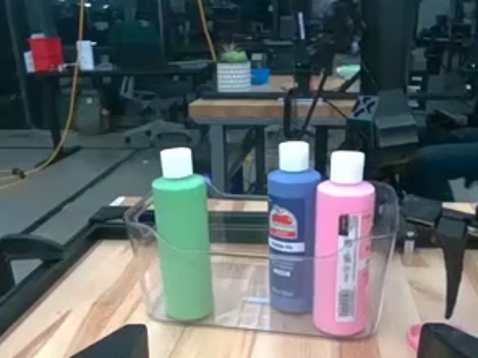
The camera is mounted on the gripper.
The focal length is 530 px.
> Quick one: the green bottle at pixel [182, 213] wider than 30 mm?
Yes.
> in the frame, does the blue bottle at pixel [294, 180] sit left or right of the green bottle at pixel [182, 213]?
Right.
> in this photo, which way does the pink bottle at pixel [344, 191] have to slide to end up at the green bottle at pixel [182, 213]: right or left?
Left.
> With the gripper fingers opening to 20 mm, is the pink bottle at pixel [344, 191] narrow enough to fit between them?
No.
